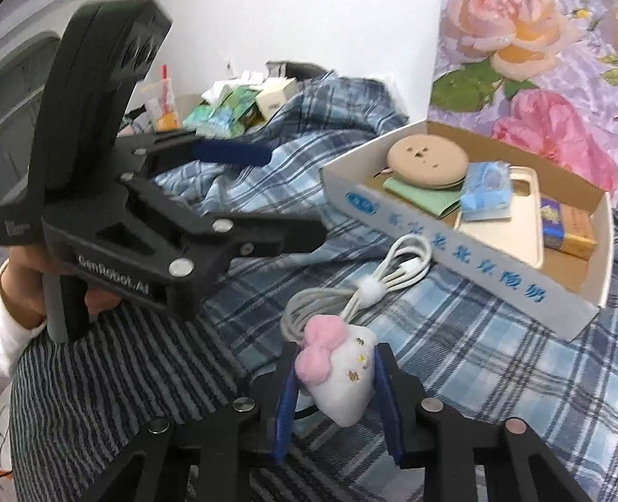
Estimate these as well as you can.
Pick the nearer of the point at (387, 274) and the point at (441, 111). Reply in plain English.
It's the point at (387, 274).
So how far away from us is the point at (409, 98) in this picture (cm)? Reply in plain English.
Roughly 45.0cm.
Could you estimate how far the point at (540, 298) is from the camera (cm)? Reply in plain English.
That's 12.8cm.
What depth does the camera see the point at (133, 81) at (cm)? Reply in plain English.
Depth: 11.2cm.
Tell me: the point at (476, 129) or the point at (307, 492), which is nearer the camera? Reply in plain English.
The point at (307, 492) is nearer.
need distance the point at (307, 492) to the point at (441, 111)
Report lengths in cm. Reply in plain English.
I get 44.7cm.
